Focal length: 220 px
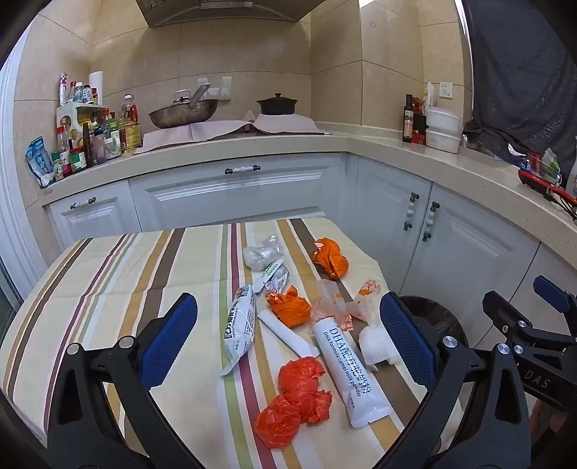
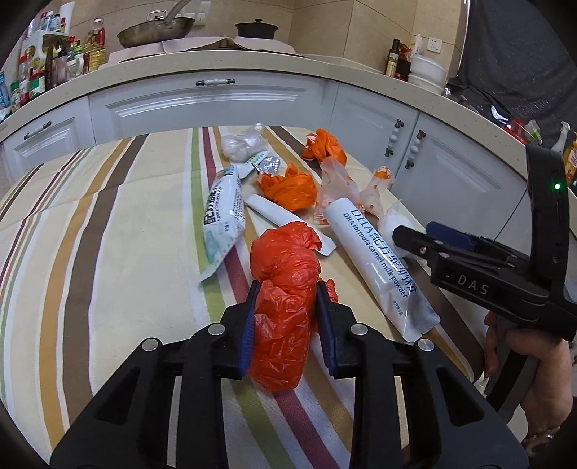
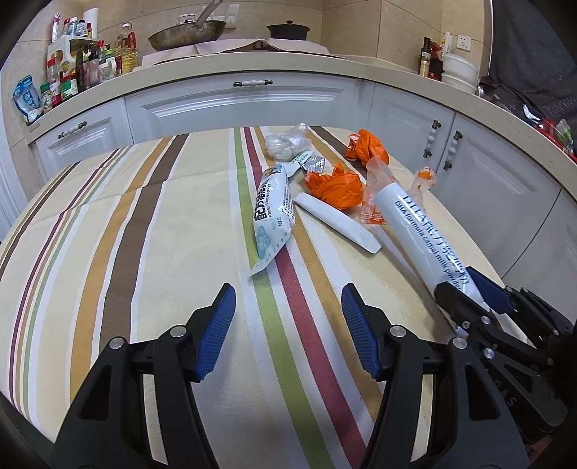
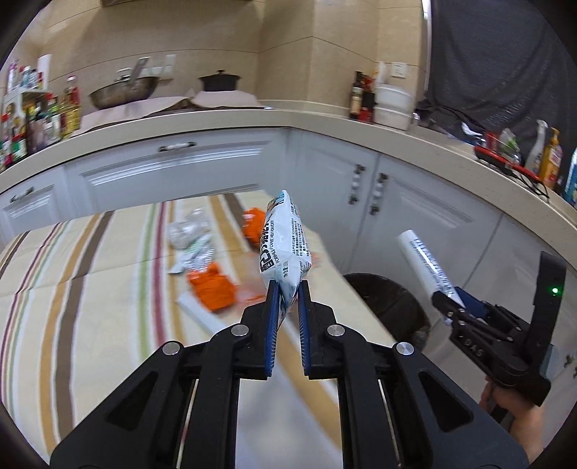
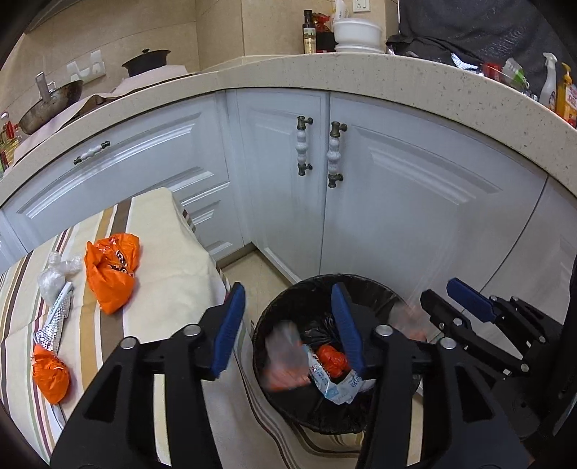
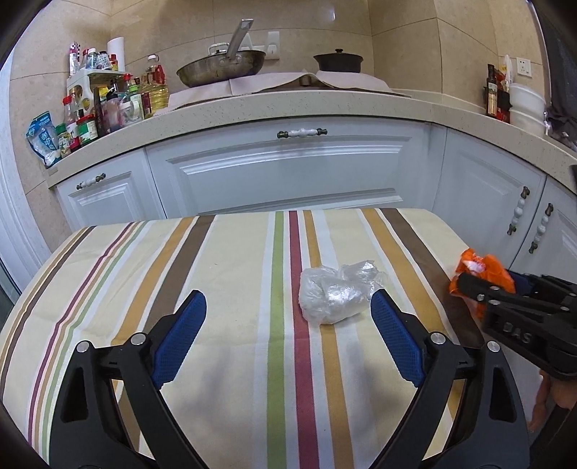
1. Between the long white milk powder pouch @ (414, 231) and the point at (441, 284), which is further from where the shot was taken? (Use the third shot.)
the long white milk powder pouch @ (414, 231)
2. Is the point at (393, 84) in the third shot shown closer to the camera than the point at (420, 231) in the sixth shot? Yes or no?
no
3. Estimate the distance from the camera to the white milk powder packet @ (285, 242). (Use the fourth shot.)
~5 in
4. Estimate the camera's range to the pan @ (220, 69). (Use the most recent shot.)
~20 in
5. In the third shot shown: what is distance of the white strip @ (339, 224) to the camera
~8 in
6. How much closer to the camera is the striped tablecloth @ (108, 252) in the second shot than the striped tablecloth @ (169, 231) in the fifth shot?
4 in
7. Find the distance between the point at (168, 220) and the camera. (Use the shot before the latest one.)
~10 in
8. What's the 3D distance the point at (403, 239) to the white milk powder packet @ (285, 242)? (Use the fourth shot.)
~7 in
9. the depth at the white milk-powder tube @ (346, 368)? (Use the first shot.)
~8 in
